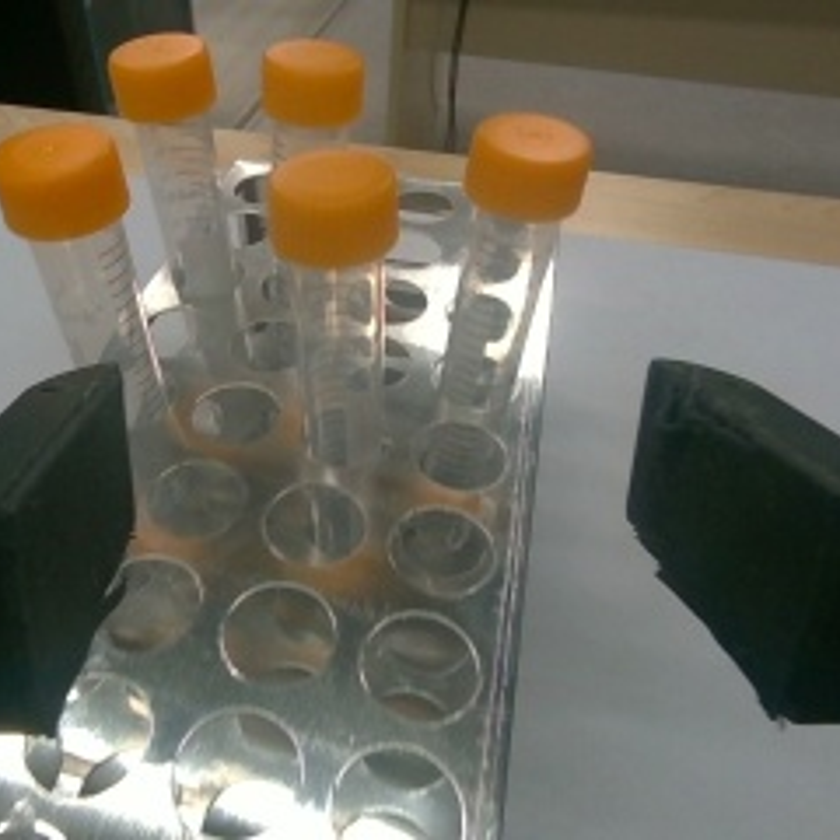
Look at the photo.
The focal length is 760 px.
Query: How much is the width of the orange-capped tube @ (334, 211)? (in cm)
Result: 2.0
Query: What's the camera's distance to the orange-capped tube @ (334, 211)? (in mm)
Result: 116
